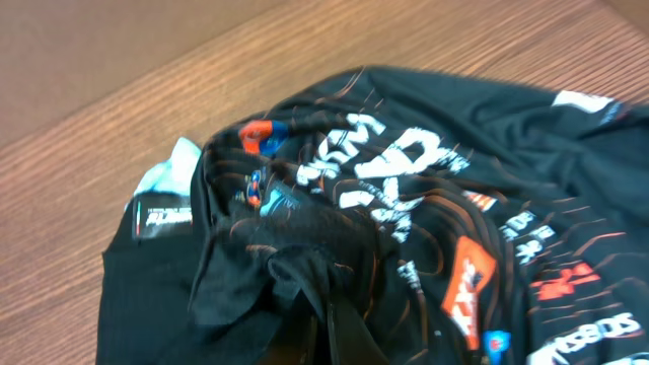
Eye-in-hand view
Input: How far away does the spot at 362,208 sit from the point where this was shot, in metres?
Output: 0.226 metres
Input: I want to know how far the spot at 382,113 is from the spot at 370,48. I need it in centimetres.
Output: 7.7 centimetres
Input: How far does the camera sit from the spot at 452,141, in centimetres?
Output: 24.5 centimetres
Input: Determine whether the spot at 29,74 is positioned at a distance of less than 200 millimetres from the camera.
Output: no
